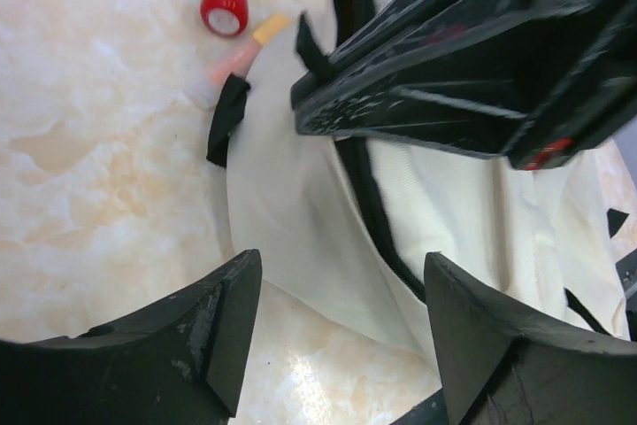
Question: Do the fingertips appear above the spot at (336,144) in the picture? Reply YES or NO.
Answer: NO

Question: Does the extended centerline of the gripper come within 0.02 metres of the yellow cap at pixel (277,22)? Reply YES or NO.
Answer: NO

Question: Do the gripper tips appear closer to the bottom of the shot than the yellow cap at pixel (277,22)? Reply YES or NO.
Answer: YES

